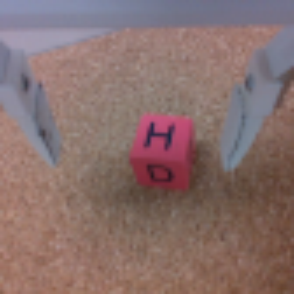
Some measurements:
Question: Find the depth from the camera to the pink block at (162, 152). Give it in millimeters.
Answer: 224 millimeters

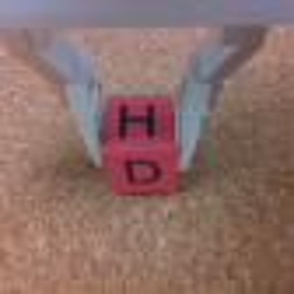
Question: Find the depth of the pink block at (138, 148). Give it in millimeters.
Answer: 172 millimeters

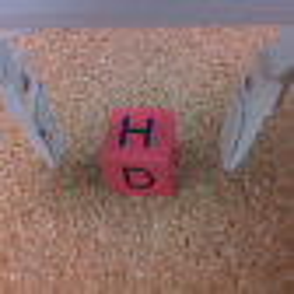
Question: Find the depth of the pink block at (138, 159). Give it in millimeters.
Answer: 181 millimeters

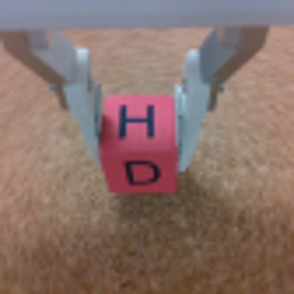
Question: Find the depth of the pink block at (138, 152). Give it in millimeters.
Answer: 166 millimeters

